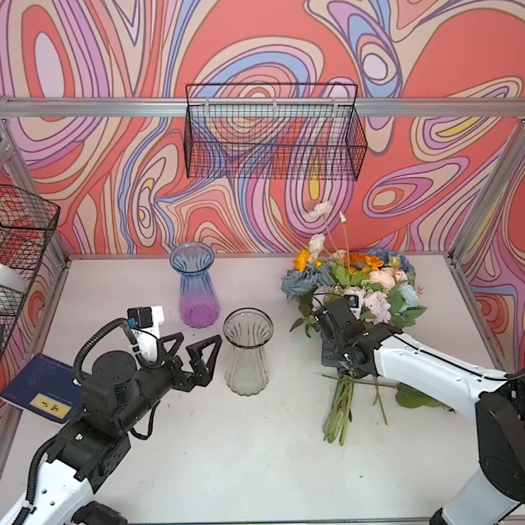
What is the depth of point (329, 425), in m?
0.889
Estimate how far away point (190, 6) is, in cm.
80.8
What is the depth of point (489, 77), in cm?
91.5
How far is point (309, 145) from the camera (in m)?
1.036
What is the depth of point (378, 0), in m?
0.811
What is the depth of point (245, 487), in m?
0.825
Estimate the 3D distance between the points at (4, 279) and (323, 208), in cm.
71.8
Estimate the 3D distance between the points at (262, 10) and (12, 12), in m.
0.483
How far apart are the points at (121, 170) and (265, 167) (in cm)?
37.3
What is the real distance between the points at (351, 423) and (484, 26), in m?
0.863
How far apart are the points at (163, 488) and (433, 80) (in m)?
1.048
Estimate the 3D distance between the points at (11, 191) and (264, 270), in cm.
69.4
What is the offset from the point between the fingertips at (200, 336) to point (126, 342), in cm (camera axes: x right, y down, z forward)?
-9.8, -0.3, -11.4
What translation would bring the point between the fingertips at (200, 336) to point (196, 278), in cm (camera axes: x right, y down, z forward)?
-2.8, -11.0, 20.7
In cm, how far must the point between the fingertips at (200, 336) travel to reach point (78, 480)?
29.8
